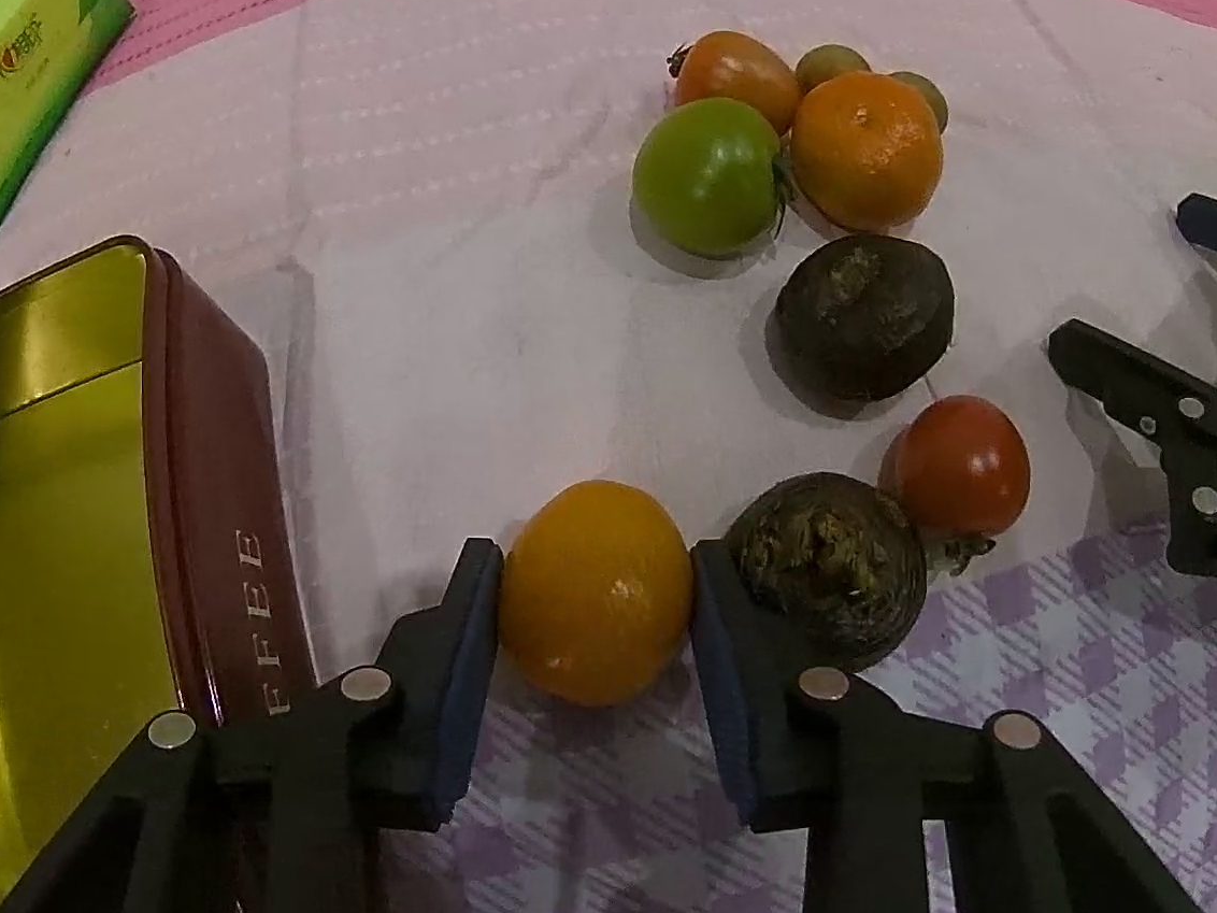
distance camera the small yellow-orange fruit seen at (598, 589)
10 cm
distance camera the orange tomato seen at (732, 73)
15 cm
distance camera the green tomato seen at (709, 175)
13 cm
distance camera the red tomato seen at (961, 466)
11 cm
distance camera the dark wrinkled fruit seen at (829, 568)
11 cm
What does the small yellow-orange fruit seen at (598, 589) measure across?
3 cm
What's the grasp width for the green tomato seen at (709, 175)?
3 cm
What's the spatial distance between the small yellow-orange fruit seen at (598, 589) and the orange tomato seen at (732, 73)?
12 cm
